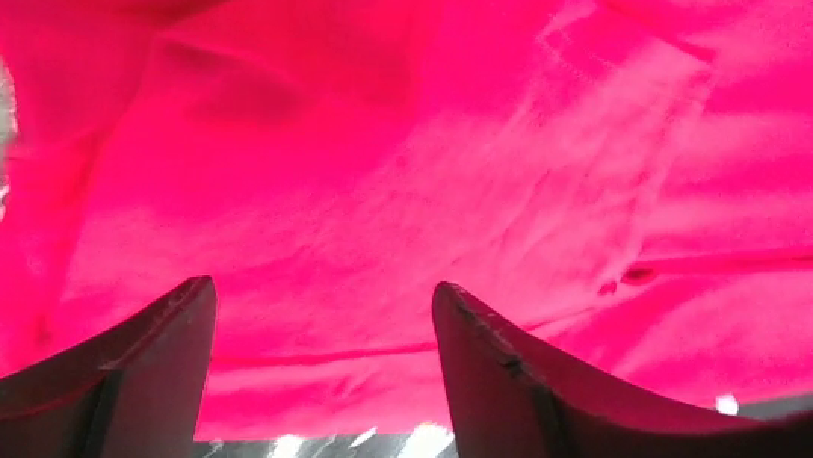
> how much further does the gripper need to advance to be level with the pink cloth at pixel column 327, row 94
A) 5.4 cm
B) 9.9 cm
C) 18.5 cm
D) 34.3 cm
A
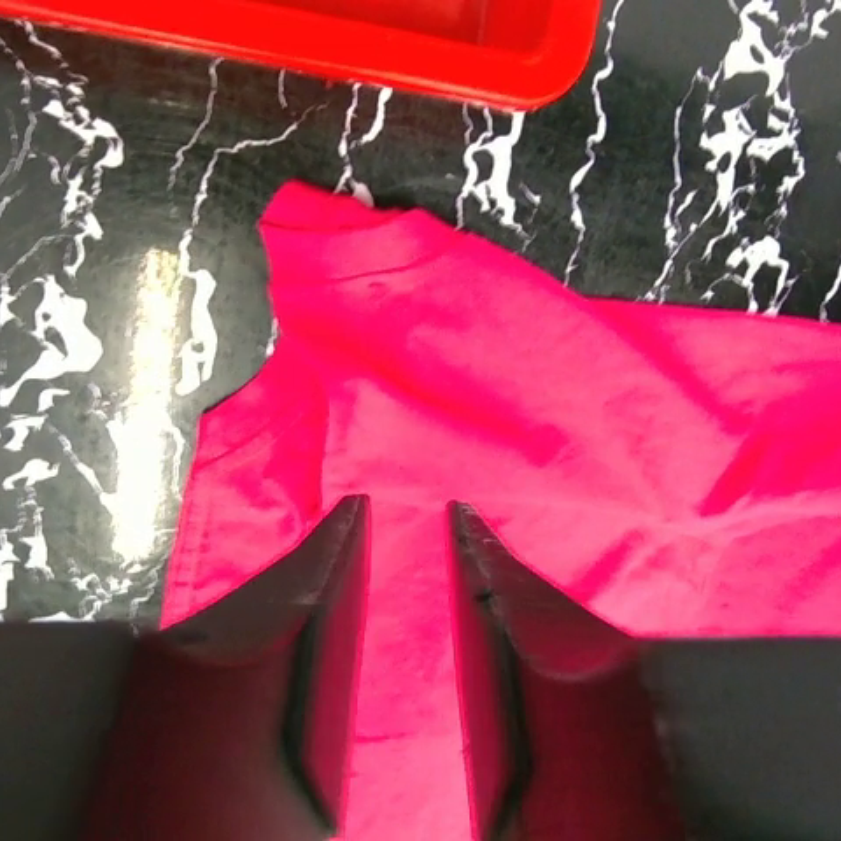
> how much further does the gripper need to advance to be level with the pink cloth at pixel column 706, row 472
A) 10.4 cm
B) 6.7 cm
A
